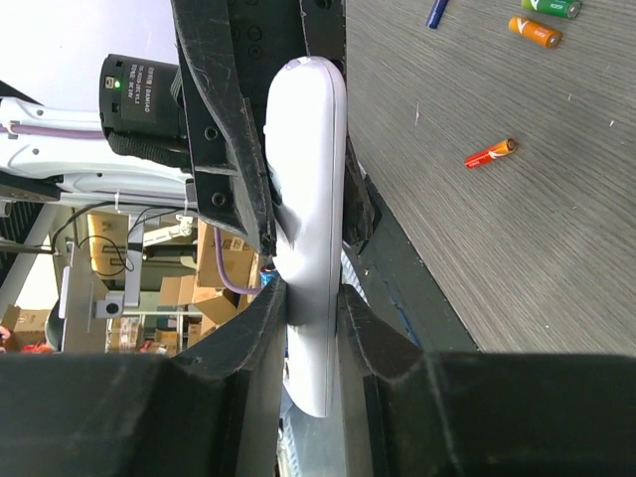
At what distance from the camera does the surface at (36, 320) appear?
Estimated at 3.49 m.
Tell me the distance from the camera to the surface at (165, 241).
Roughly 1.42 m from the viewpoint.
In this picture, how far from the camera is the surface at (27, 344)?
Somewhere near 3.39 m.
Which is the closer of the two, the surface at (215, 198) or the surface at (19, 289)?
It looks like the surface at (215, 198) is nearer.
